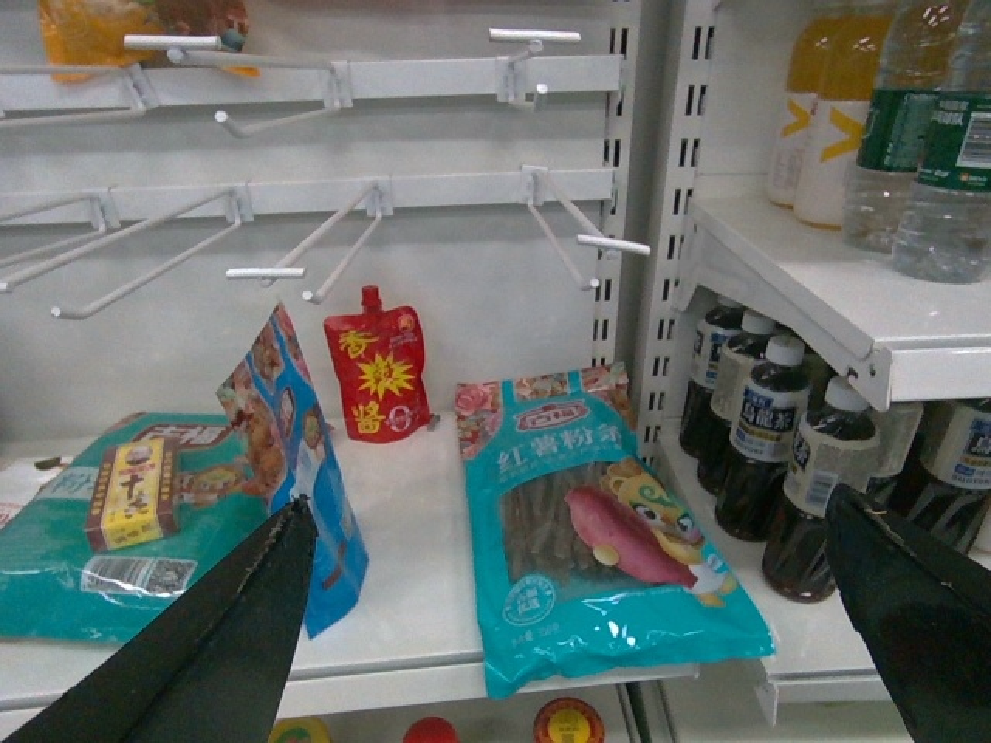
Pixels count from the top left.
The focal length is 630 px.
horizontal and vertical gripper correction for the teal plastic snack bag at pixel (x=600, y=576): right 6.2 cm and down 28.6 cm
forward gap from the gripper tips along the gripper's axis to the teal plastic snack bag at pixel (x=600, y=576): 25.0 cm
